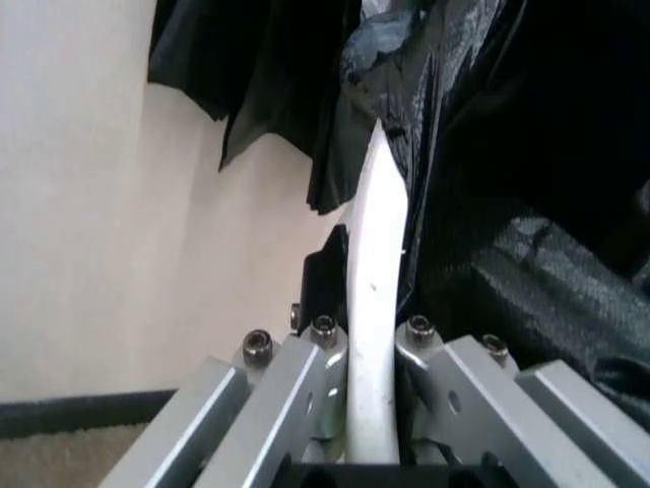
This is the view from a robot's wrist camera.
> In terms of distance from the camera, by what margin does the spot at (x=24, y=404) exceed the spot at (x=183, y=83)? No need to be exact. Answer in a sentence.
Subtracting the depth of the spot at (x=183, y=83) from that of the spot at (x=24, y=404) gives 14 centimetres.
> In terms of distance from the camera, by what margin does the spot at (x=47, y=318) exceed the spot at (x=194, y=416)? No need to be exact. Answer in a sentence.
Subtracting the depth of the spot at (x=194, y=416) from that of the spot at (x=47, y=318) gives 28 centimetres.
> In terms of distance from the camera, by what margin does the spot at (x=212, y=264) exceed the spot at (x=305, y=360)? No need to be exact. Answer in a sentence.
Subtracting the depth of the spot at (x=305, y=360) from that of the spot at (x=212, y=264) gives 32 centimetres.
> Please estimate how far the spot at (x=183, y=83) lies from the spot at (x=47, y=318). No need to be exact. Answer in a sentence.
The distance from the spot at (x=183, y=83) to the spot at (x=47, y=318) is 26 centimetres.
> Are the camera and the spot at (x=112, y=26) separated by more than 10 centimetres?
yes
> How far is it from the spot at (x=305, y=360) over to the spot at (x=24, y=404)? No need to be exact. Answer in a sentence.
The estimated distance from the spot at (x=24, y=404) to the spot at (x=305, y=360) is 49 centimetres.
